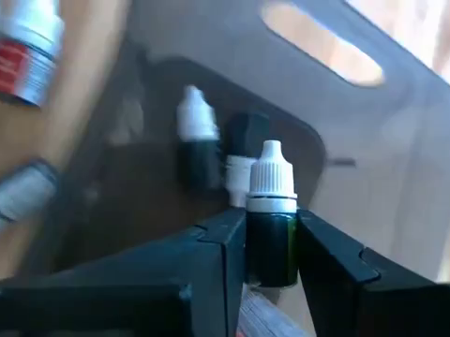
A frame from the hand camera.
In the camera on the hand, the white cap is how much up or down from the gripper center line? Tell me briefly.
=> Moving 1.9cm up aligns it.
